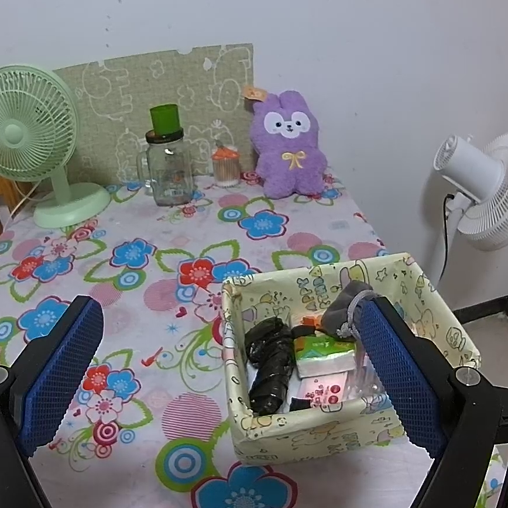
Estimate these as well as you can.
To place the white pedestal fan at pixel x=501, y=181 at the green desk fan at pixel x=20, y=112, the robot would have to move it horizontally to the left in the image.
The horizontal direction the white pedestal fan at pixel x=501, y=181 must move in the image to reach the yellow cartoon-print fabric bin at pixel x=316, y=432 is left.
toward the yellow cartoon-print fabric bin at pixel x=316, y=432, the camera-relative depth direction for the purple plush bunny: closer
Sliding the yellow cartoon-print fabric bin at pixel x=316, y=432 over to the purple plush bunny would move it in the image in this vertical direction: up.
